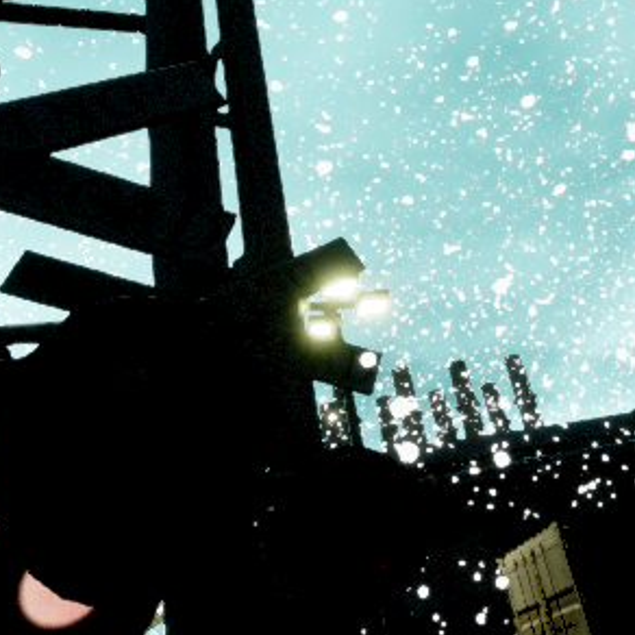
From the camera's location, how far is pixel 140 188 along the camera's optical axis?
107 inches

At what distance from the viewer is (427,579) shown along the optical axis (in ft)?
89.1

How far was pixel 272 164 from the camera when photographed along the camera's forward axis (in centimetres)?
451

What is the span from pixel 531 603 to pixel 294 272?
31.1 feet

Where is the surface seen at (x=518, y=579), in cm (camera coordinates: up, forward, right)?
(-425, 1151, 337)

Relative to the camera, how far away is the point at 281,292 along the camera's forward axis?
382 centimetres

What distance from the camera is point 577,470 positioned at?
28.4 m

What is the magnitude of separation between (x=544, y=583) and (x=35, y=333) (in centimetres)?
1029

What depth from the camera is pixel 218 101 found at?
2.95 meters

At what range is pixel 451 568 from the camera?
27460 millimetres

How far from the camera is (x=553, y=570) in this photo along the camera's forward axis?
1046 centimetres

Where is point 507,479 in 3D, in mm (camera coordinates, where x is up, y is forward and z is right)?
(-6408, 27740, 7751)

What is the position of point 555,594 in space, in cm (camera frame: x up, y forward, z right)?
(-408, 1035, 359)

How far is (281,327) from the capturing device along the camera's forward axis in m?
3.76
